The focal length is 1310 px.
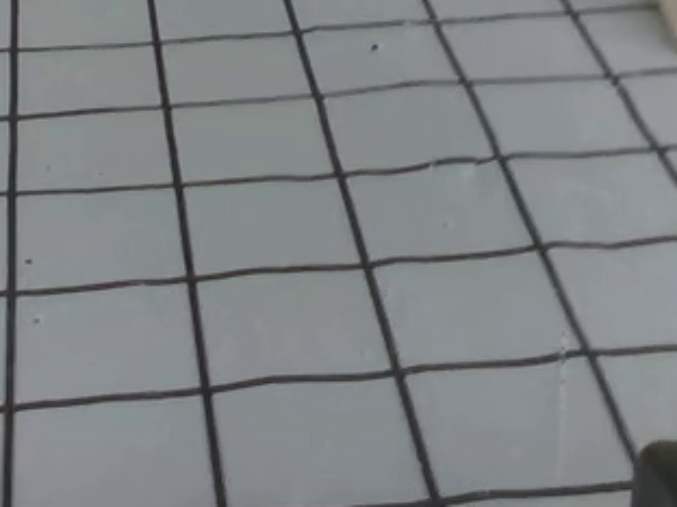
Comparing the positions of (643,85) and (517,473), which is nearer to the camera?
(517,473)

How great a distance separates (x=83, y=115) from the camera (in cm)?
42.0

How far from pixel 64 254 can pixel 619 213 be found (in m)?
0.162

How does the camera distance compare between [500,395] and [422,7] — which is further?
[422,7]

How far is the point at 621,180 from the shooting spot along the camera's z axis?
40.4cm

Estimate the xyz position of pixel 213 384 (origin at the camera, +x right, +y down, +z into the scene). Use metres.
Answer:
(-0.032, 0.034, 0.334)

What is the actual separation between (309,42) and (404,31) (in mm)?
34

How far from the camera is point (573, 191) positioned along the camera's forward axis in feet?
1.308

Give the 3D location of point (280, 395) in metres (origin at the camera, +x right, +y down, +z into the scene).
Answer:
(-0.015, 0.036, 0.333)

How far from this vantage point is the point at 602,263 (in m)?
0.376

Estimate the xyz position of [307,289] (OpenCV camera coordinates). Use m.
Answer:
(-0.009, 0.010, 0.362)

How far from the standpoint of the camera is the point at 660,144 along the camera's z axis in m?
0.418

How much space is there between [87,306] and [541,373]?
0.121 m

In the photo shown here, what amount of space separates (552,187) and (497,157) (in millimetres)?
20

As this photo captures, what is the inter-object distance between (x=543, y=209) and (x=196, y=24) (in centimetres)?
14.8

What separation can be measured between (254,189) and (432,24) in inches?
4.44

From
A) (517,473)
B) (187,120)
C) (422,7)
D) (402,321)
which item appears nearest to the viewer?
(517,473)

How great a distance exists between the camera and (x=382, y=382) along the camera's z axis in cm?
33.8

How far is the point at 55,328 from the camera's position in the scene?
0.346 meters

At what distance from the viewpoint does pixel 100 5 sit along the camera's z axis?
1.548 ft

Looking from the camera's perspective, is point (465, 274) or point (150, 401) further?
point (465, 274)

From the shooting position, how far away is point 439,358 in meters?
0.345

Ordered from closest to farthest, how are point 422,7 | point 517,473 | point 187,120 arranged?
point 517,473 < point 187,120 < point 422,7
